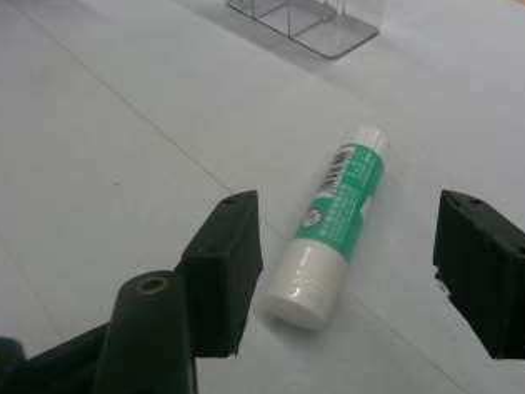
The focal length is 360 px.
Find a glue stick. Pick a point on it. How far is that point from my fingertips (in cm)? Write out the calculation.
Where the fingertips would meet: pixel (344, 219), depth ≈ 11.2 cm
Glue stick: pixel (305, 286), depth ≈ 13.0 cm
Ahead = object depth - fingertip depth = 13.0 - 11.2 = 1.8 cm
Right of the fingertips ≈ -1.2 cm
Down from the fingertips ≈ 2.5 cm
Distance = √(ahead² + right² + down²) = √(1.8² + (-1.2)² + 2.5²) = 3.3 cm
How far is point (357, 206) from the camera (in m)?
0.153
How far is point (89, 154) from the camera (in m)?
0.202
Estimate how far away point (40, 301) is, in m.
0.152
